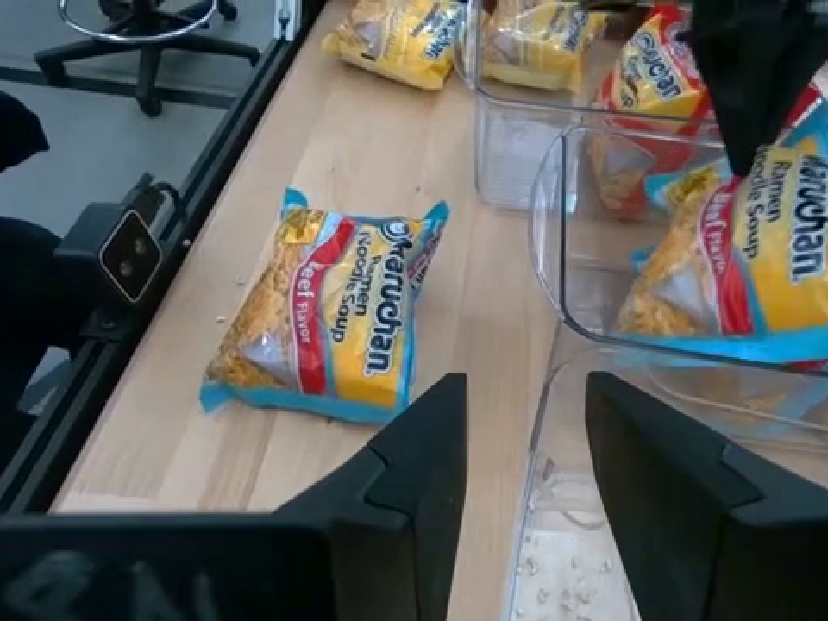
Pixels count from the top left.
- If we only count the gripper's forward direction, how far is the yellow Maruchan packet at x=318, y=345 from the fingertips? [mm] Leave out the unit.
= 175
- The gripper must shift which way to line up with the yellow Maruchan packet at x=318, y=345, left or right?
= left
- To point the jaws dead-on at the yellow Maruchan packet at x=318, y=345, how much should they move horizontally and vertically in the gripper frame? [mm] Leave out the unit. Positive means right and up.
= [-94, -67]
